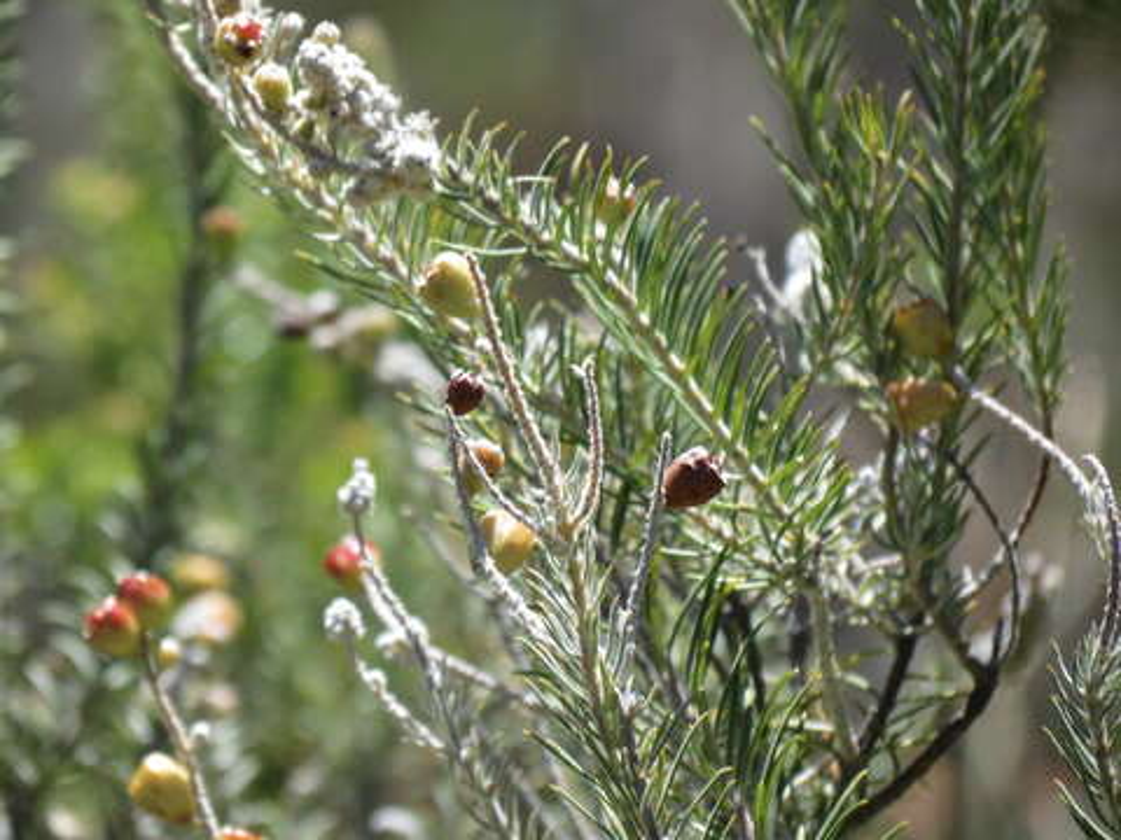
how far between the slender twig at 521,402 and the reddish-brown fruit at 921,402
[inches]
2 inches
how far between the small round fruit at 162,789 and the brown seed capsule at 692,479
[inches]
3 inches
how far between the surface at 617,299 and the surface at 412,253
[inches]
1 inch
Which of these is closer to the viewer: the slender twig at 521,402 or the small round fruit at 162,789?
the slender twig
How far away does the brown seed capsule at 692,479 sit from the point where this was shot, in inches?
9 inches
In this picture, how far from the camera is the yellow-green fruit at 451,285, in inches?
9 inches
